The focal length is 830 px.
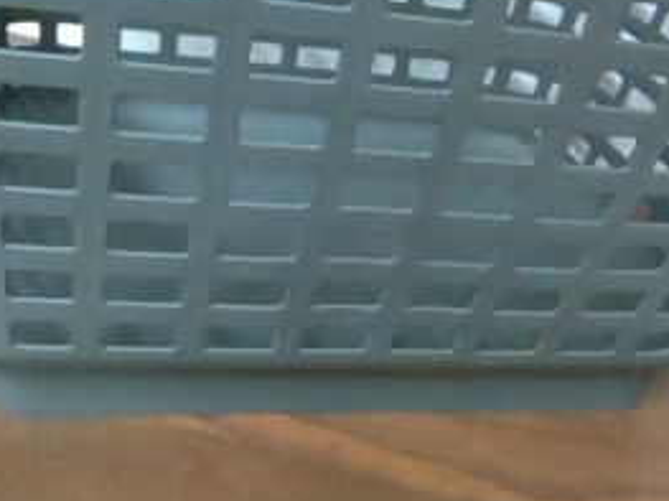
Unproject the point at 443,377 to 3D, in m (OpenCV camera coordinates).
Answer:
(0.045, 0.053, 0.348)

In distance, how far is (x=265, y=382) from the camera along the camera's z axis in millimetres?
332

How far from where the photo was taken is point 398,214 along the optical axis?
0.896ft

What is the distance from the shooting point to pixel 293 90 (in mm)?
235

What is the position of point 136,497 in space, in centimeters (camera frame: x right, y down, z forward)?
(-7.2, 8.9, 29.9)

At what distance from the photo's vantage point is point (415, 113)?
0.25m

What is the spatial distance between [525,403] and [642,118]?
0.528 ft

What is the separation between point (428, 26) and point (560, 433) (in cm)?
21.6

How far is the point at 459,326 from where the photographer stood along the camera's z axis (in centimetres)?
31.6

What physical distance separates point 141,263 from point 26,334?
0.171 ft

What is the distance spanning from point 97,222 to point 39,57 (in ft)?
0.19

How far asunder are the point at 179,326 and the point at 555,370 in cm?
16.3

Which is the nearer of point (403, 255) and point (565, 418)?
point (403, 255)

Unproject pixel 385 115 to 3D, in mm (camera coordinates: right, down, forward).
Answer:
(15, -40, 246)

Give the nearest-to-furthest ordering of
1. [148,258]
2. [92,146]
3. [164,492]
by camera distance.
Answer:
[92,146] → [148,258] → [164,492]

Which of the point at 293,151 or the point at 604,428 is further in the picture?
the point at 604,428

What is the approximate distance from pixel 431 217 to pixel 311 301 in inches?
2.12

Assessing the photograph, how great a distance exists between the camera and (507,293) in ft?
1.06

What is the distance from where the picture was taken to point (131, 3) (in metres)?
0.21

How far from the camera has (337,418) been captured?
35.2 centimetres

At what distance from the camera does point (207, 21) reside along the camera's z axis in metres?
0.22

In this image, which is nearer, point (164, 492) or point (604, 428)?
point (164, 492)

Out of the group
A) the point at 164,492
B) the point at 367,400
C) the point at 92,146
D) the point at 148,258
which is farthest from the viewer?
the point at 367,400
